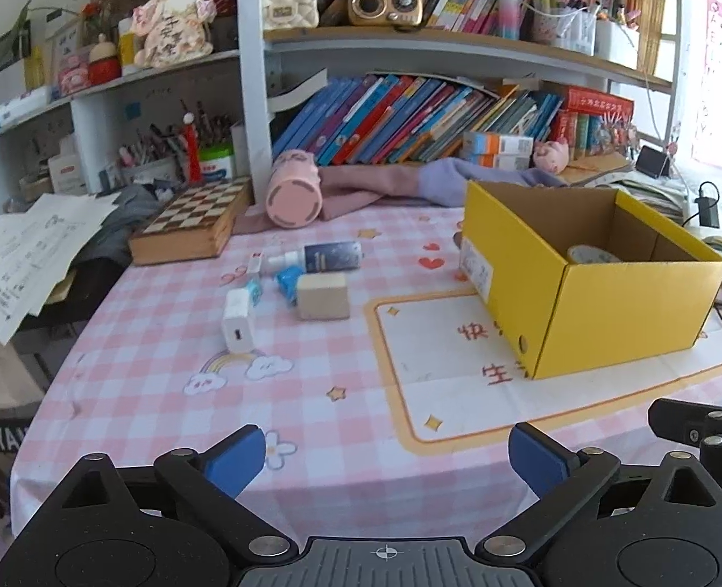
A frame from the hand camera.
Tell me the distance from the camera to the chessboard box at column 188, row 224. [mm] Digits only.
556
Distance of the surface at column 282, row 554 from the lens? [mm] Digits only.
55
Distance from camera: which is greater, the beige block at column 322, row 296 or the dark blue bottle at column 332, row 256?
dark blue bottle
So how far away from us is the surface at column 316, row 507 in this picture? [mm] Digits only.
265
Tell me how far it is between the toppled pink cup at column 295, row 189 and the chessboard box at column 188, row 224. [mm] Digits only.
169
Work out which of the open yellow cardboard box at column 624, row 313 and the surface at column 368, row 84 is closer to the camera.
open yellow cardboard box at column 624, row 313
Compute the depth of the toppled pink cup at column 295, row 189 in camera coordinates. [mm] Digits only.
594
Estimate the distance from the camera to the white charger at column 238, row 327. [mm] Digits only.
367
